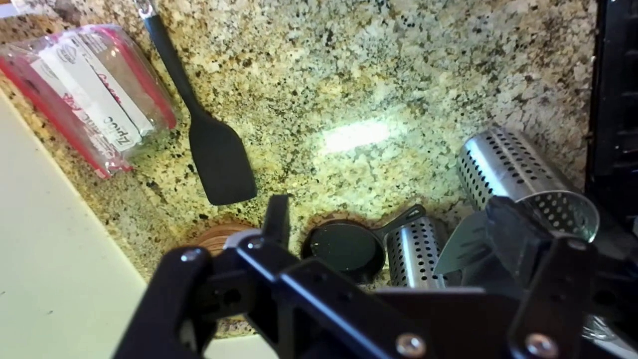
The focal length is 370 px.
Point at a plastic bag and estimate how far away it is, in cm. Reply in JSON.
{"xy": [80, 70], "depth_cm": 49.9}
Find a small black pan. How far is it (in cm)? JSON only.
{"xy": [342, 242], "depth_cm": 70.1}
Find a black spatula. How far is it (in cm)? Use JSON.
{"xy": [220, 158], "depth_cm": 62.6}
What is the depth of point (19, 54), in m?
0.478
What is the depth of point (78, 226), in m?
0.560
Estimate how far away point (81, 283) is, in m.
0.548
